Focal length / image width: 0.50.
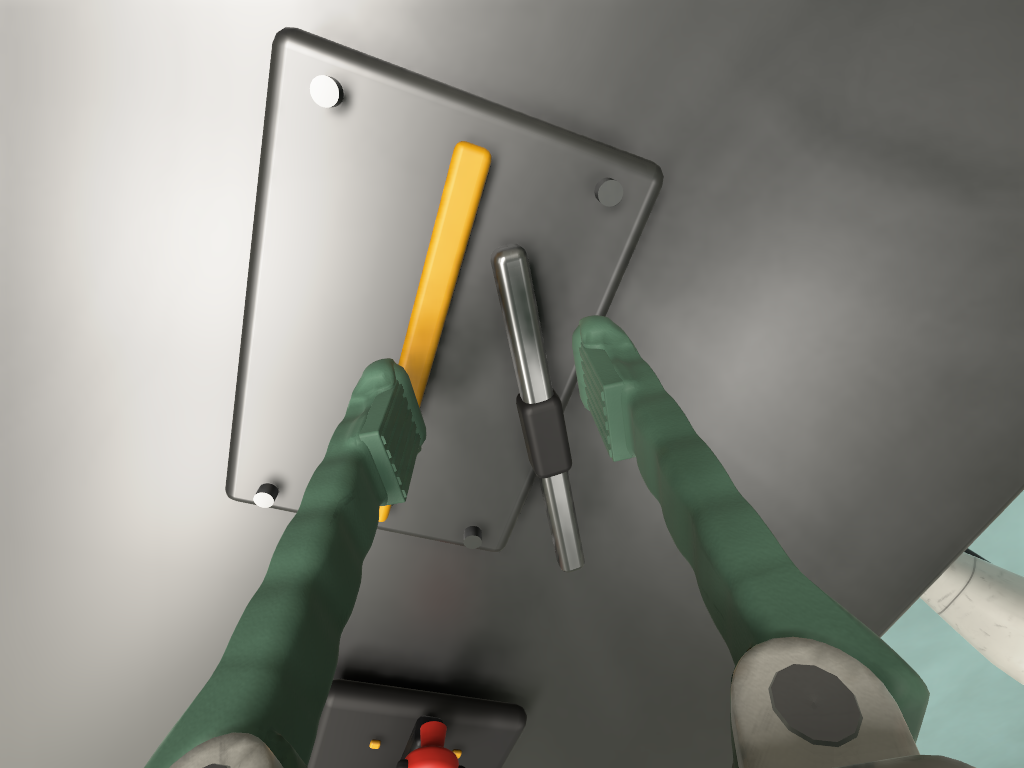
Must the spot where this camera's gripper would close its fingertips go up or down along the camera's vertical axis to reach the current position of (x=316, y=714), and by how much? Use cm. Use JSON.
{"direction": "down", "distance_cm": 5.9}

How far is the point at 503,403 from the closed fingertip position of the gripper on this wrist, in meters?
0.034

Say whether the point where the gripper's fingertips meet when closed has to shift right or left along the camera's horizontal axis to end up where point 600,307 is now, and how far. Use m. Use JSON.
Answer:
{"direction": "right", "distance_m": 0.038}

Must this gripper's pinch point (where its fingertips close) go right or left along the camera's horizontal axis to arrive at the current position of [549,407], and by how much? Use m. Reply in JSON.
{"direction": "right", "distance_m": 0.019}

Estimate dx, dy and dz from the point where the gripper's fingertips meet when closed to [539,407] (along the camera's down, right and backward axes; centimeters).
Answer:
(0.9, 1.5, -1.9)

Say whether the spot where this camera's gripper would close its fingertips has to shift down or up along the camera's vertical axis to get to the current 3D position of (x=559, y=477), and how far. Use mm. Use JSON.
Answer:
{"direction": "down", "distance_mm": 38}

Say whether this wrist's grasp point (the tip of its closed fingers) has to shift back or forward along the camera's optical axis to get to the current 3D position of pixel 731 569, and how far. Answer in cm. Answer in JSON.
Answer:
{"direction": "back", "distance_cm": 9.2}

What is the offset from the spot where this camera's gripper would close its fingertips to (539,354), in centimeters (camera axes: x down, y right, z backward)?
(-1.1, 1.5, -1.1)

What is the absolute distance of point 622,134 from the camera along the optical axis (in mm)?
185

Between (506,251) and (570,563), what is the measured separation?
0.141 metres

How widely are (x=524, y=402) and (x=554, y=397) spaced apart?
0.011 metres

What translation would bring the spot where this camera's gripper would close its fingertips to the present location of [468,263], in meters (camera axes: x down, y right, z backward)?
(-0.042, -0.010, -0.006)

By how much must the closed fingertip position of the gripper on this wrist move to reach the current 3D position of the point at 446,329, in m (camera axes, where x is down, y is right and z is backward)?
(-0.020, -0.019, -0.017)

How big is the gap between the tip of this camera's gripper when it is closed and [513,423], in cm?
4.2

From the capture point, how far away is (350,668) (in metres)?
0.314

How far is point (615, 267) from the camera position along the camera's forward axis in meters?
0.186

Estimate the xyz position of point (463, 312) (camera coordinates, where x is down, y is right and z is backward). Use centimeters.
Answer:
(-2.6, -1.8, -19.1)

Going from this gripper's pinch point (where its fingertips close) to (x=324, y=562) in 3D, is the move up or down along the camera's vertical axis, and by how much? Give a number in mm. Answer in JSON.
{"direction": "down", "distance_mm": 36}

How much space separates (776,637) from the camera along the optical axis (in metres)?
0.073
